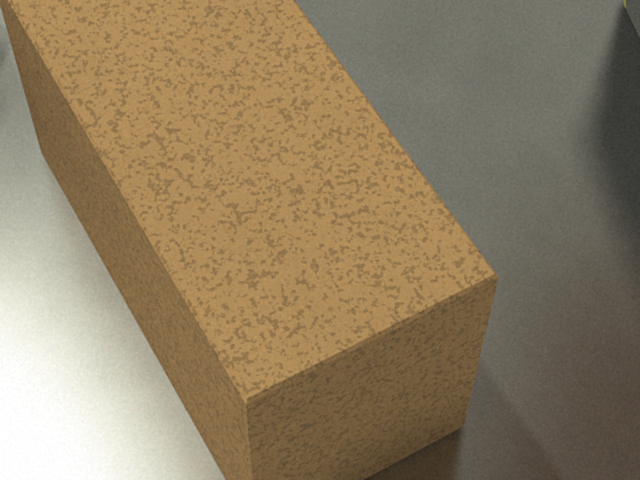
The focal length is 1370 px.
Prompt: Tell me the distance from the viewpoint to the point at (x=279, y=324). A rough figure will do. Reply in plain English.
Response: Seen from the camera, the point at (x=279, y=324) lies at a depth of 304mm.

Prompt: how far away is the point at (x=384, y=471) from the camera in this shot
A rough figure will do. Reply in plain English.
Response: In this image, the depth of the point at (x=384, y=471) is roughly 374mm.

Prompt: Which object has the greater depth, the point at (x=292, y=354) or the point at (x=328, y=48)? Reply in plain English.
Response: Of the point at (x=292, y=354) and the point at (x=328, y=48), the more distant from the viewpoint is the point at (x=328, y=48).

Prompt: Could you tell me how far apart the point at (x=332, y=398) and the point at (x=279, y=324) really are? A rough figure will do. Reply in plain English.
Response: Going straight from the point at (x=332, y=398) to the point at (x=279, y=324) covers 25mm.

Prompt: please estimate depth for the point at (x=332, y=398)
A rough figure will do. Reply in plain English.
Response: The point at (x=332, y=398) appears at a camera distance of 317mm.

